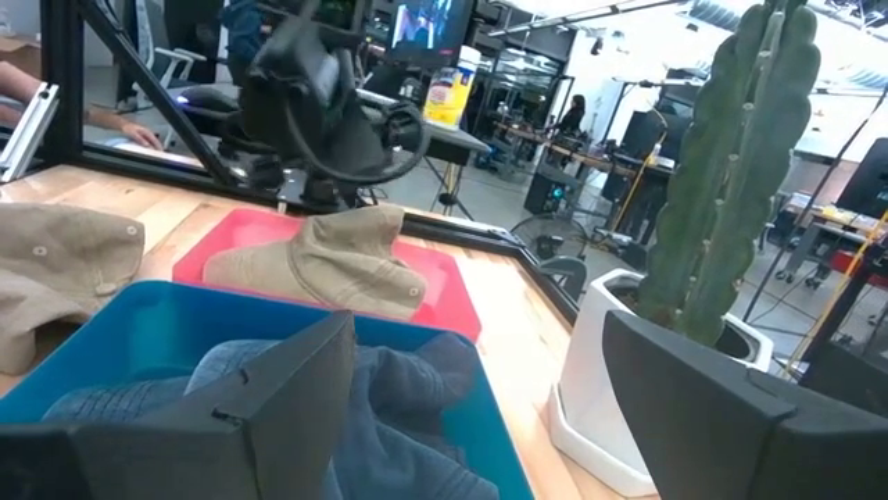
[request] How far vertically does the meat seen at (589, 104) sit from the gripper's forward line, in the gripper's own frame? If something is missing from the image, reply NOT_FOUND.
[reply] NOT_FOUND
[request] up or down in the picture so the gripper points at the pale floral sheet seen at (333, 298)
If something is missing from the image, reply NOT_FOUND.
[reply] NOT_FOUND
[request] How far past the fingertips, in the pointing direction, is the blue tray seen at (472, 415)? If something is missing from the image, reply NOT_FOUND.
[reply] 17.1 cm
